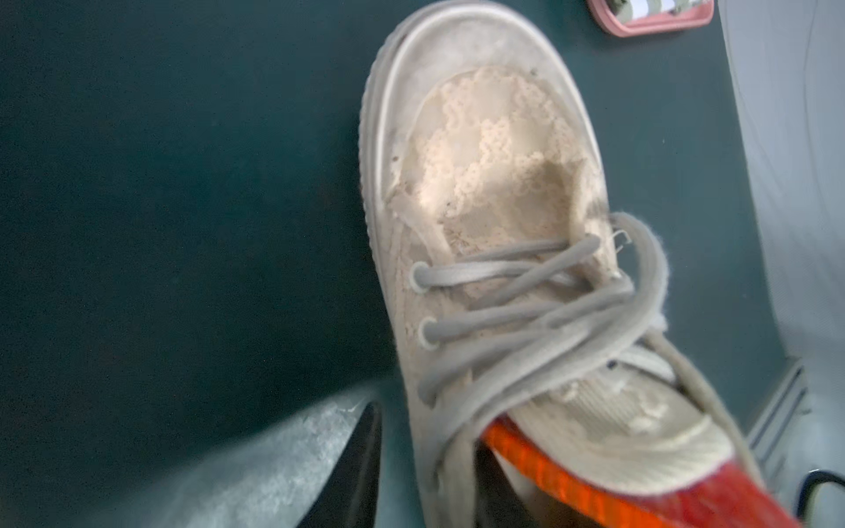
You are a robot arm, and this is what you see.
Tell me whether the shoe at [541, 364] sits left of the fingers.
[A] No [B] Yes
A
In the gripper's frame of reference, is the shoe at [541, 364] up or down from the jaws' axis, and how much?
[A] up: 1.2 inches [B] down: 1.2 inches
A
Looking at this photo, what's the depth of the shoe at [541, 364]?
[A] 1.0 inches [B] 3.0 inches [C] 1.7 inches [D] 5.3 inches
B
